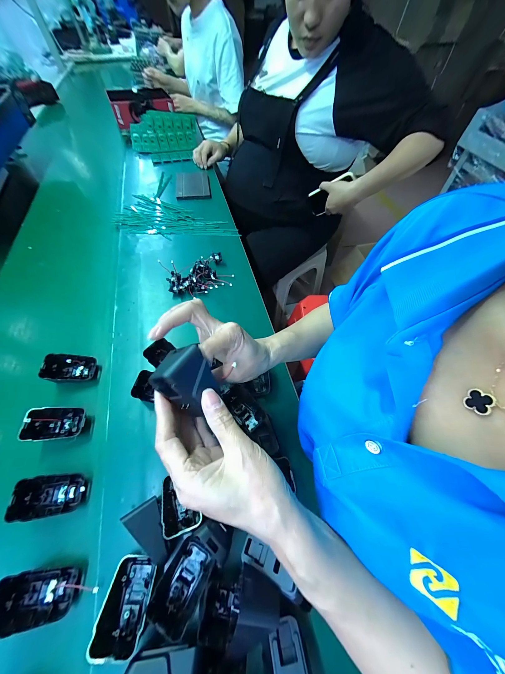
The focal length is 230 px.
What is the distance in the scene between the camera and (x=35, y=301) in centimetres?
62.0

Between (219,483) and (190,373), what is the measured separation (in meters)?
0.09

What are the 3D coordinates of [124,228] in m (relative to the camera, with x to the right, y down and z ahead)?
(-0.340, -0.287, 0.599)

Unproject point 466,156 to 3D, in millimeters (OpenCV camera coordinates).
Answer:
(1644, -1385, 1740)

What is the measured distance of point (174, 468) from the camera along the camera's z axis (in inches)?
6.65

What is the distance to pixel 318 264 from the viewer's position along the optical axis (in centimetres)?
103.7

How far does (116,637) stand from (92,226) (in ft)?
2.71

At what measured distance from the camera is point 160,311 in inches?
18.07

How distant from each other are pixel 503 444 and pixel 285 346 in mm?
212

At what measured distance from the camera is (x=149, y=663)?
0.21 m

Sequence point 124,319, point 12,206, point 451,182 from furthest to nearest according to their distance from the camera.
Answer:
point 451,182 → point 12,206 → point 124,319

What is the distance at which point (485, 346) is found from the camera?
0.430ft

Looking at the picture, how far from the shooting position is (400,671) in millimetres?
160

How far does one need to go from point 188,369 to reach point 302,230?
81.7 cm

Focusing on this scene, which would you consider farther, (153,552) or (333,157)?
(333,157)

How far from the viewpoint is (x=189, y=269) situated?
20.43 inches

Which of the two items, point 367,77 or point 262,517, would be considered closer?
point 262,517

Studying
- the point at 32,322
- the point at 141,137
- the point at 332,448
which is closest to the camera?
the point at 332,448

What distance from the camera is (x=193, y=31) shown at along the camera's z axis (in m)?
1.00

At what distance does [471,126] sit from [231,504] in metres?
2.67

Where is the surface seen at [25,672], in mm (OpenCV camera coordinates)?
(-230, 340, 229)

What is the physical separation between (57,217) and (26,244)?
0.12m

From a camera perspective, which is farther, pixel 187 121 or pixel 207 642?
pixel 187 121
